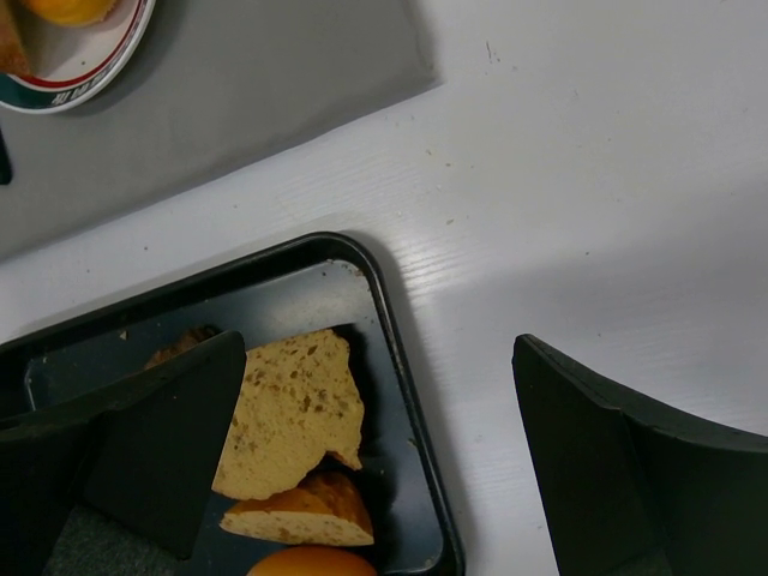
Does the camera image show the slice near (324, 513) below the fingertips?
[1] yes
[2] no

[1] yes

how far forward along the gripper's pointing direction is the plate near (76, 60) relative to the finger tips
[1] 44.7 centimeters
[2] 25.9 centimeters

[2] 25.9 centimeters

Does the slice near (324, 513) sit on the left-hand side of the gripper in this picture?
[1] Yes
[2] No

[1] Yes

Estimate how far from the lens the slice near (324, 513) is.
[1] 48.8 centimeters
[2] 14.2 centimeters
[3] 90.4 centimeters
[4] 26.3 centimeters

[4] 26.3 centimeters

